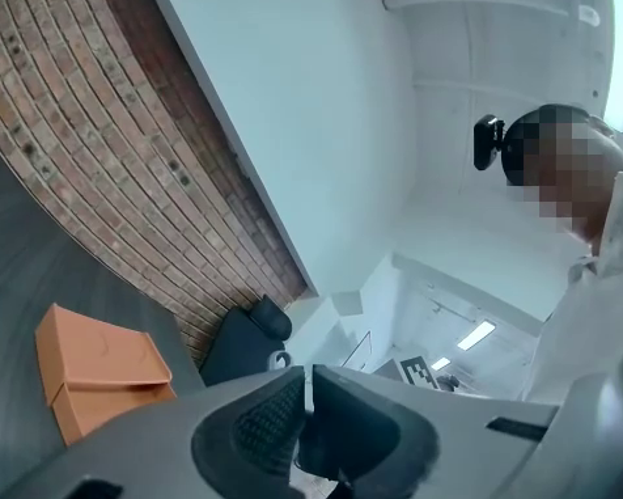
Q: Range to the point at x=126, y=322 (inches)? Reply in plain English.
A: The point at x=126, y=322 sits 16.3 in from the camera.
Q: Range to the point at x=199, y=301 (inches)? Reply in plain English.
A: The point at x=199, y=301 sits 33.6 in from the camera.
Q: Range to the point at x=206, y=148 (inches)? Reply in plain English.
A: The point at x=206, y=148 sits 26.3 in from the camera.
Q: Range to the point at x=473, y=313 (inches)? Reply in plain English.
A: The point at x=473, y=313 sits 101.7 in from the camera.
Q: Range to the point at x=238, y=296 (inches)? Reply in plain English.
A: The point at x=238, y=296 sits 40.5 in from the camera.
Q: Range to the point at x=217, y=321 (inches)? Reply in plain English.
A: The point at x=217, y=321 sits 38.0 in from the camera.
